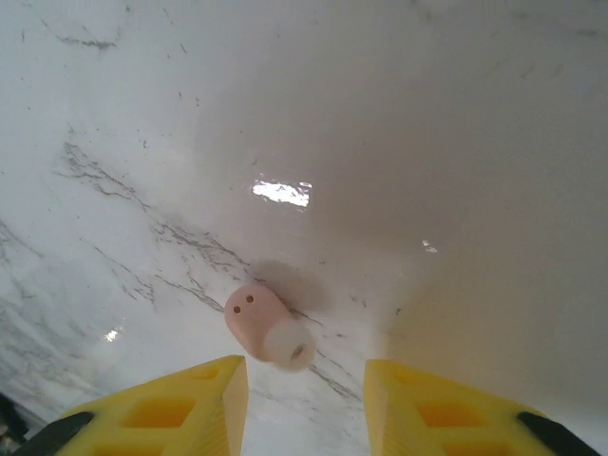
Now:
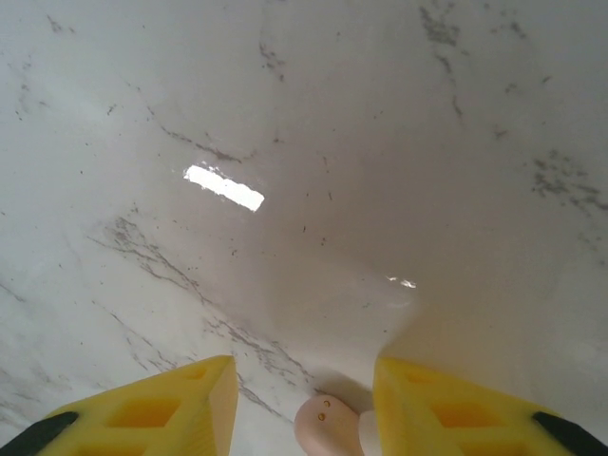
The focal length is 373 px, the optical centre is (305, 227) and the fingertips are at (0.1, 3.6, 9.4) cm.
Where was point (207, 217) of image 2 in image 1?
[115, 113]
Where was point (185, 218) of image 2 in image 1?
[103, 123]
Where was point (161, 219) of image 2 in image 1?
[89, 132]
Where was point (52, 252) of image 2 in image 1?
[41, 198]
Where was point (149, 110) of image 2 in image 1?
[43, 23]
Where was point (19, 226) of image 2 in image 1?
[15, 180]
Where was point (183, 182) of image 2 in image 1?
[88, 85]
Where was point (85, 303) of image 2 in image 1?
[75, 242]
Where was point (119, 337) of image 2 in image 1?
[106, 270]
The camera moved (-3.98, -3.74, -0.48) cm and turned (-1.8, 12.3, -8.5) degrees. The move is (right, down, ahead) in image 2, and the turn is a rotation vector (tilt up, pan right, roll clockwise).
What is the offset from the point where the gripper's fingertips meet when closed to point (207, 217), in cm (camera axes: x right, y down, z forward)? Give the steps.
Same point in image 1: (115, 113)
Lens distortion: small
Without the rotation = (115, 113) rotated by (1.8, -12.3, 8.5) degrees = (21, 45)
Parallax in x = 21 − 207 = -186 px
Pixels from centre = 21 − 305 = -284 px
Depth = (focal length × move right − pixels from centre × move ahead) / parallax = (373 × (-3.98) − (-284) × (-0.48)) / (-186) = (-1484.54 − 136.32) / (-186) = -1620.86 / (-186) = 8.7 cm
Right of the camera = (x − centre x) × depth / focal length = (207 − 305) × 8.7 / 373 = -2.3 cm
Down from the camera = (y − centre y) × depth / focal length = (217 − 227) × 8.7 / 373 = -0.2 cm
From the fingertips = (right, down, depth) − fingertips = (-2.3, -0.2, 8.7) − (0.1, 3.6, 9.4) = (-2.4, -3.8, -0.7) cm
Would closing now pinch that exact spot? no
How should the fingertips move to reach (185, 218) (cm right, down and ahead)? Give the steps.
Same point in image 1: (103, 123)
Lens distortion: small
Without the rotation = (103, 123) rotated by (1.8, -12.3, 8.5) degrees = (4, 53)
Parallax in x = 4 − 185 = -181 px
Pixels from centre = 4 − 305 = -301 px
Depth = (focal length × move right − pixels from centre × move ahead) / parallax = (373 × (-3.98) − (-301) × (-0.48)) / (-181) = (-1484.54 − 144.48) / (-181) = -1629.02 / (-181) = 9.0 cm
Right of the camera = (x − centre x) × depth / focal length = (185 − 305) × 9.0 / 373 = -2.9 cm
Down from the camera = (y − centre y) × depth / focal length = (218 − 227) × 9.0 / 373 = -0.2 cm
From the fingertips = (right, down, depth) − fingertips = (-2.9, -0.2, 9.0) − (0.1, 3.6, 9.4) = (-3.0, -3.8, -0.4) cm
Would closing now pinch that exact spot? no
